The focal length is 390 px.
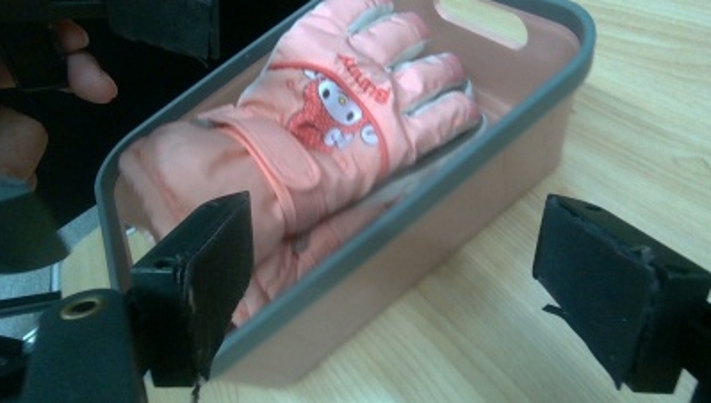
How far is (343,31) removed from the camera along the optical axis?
0.674 ft

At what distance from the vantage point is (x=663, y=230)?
202 mm

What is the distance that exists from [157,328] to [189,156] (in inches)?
4.12

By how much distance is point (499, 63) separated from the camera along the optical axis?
0.257 meters

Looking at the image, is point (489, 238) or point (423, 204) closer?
point (423, 204)

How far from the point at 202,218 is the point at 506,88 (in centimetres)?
24.6

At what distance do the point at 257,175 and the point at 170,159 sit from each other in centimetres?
3.4

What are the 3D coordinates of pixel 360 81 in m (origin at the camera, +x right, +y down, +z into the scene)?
(0.003, -0.061, 0.194)

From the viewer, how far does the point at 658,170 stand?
22.0 cm

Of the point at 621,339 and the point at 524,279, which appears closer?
the point at 621,339

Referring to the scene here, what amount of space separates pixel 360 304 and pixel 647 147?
0.194 m

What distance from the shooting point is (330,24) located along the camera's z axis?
20.5cm

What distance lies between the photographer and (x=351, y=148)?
0.611 ft

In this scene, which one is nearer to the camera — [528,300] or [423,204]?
[423,204]

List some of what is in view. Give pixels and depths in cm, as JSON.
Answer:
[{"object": "pink gloves", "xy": [334, 120], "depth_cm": 19.0}]

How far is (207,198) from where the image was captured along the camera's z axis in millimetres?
148

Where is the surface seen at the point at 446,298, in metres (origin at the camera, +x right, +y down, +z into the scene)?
(0.052, 0.056, 0.222)

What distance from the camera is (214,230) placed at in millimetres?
74
